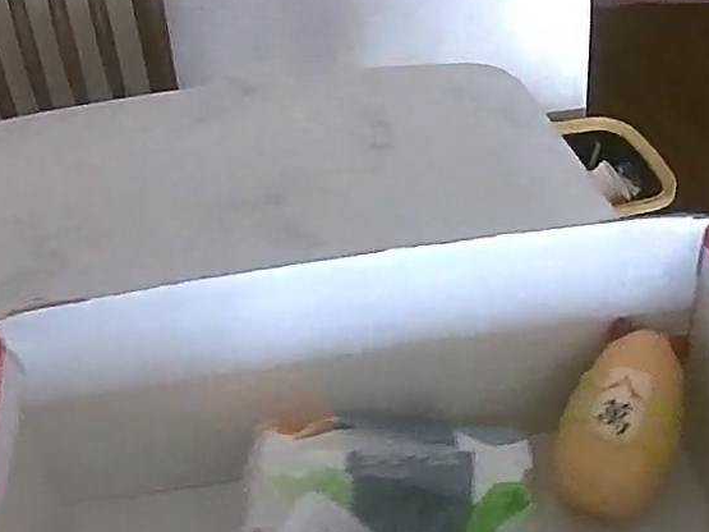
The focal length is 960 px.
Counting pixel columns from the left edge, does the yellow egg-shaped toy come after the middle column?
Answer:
Yes
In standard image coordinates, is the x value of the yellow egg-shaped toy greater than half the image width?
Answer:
Yes
